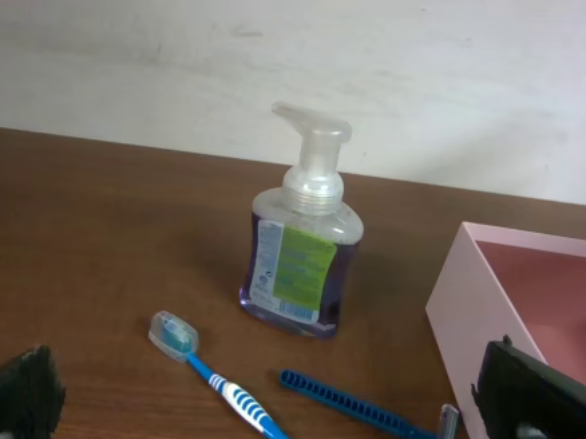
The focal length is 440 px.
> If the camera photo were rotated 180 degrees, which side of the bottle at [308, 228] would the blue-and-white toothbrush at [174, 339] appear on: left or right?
right
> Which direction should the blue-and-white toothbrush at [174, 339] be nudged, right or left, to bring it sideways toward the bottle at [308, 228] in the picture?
right
